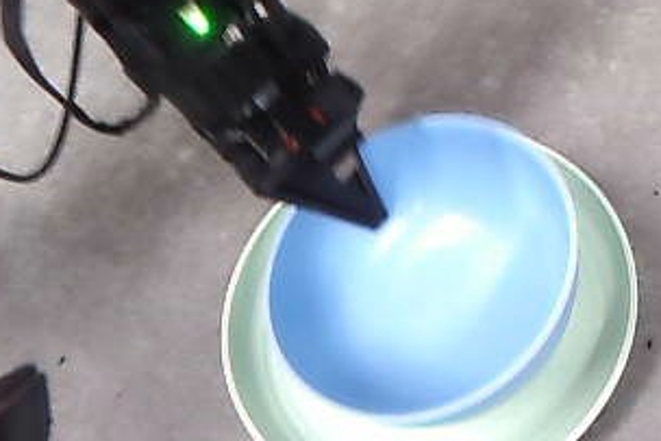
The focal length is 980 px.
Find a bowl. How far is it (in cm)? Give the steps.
Location: (422, 259)
Opposite edges: (313, 387), (547, 160)
Size in pixels = √((547 - 313)² + (387 - 160)²) = 326 px
Actual size ≈ 14.3 cm
Distance = focal length × actual size / size in pixels = 980 × 14.3 / 326 = 43.0 cm
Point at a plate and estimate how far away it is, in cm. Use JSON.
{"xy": [599, 359], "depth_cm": 44.2}
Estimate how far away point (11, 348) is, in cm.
52.5
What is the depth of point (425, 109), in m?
0.557
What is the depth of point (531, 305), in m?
0.433
